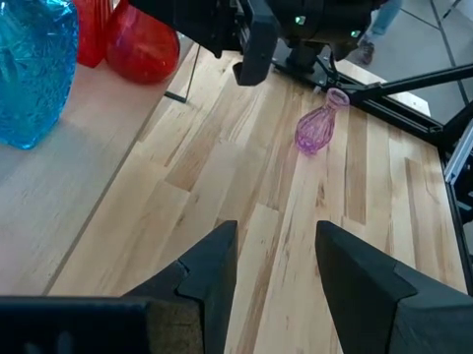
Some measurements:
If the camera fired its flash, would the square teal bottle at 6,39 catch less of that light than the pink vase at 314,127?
No.
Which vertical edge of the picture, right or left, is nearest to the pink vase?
Right.
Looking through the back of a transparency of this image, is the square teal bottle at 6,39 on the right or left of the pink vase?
Right.
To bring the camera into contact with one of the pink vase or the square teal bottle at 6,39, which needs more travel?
The pink vase.
